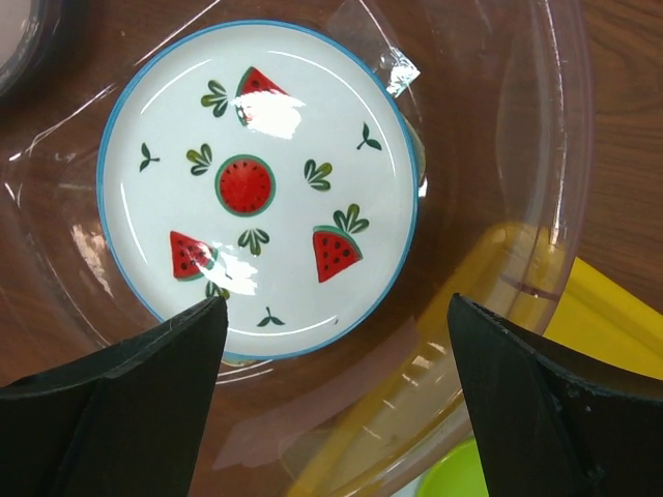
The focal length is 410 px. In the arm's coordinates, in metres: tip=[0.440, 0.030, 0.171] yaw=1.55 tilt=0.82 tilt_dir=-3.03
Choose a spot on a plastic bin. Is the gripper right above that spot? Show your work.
Plastic bin: pixel (559, 155)
Going straight down, the gripper lands at: (362, 273)
Offset right in the image ~ 0.129 m
Offset up in the image ~ 0.076 m
Image right, in the arm's axes = (cos(yaw), sin(yaw)) = (cos(1.55), sin(1.55)) = (0.021, 1.000)
Image up, in the arm's axes = (-sin(yaw), cos(yaw)) = (-1.000, 0.021)
Move = offset right * image right + offset up * image up = 0.129 * (0.021, 1.000) + 0.076 * (-1.000, 0.021) = (-0.073, 0.131) m
Target = tip + move = (0.440, 0.030) + (-0.073, 0.131) = (0.367, 0.161) m
Length of the move = sqrt((-0.073)**2 + 0.131**2) = 0.150 m
Lined up (within 0.02 m)? 0.150 >= 0.02, so no
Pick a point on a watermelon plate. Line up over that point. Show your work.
Watermelon plate: pixel (260, 186)
Going straight down, the gripper lands at: (362, 273)
Offset right in the image ~ -0.066 m
Offset up in the image ~ 0.054 m
Image right, in the arm's axes = (cos(yaw), sin(yaw)) = (cos(1.55), sin(1.55)) = (0.021, 1.000)
Image up, in the arm's axes = (-sin(yaw), cos(yaw)) = (-1.000, 0.021)
Move = offset right * image right + offset up * image up = -0.066 * (0.021, 1.000) + 0.054 * (-1.000, 0.021) = (-0.055, -0.065) m
Target = tip + move = (0.440, 0.030) + (-0.055, -0.065) = (0.385, -0.035) m
Length of the move = sqrt((-0.055)**2 + (-0.065)**2) = 0.085 m
Lined up to begin with (within 0.02 m)? 0.085 >= 0.02, so no
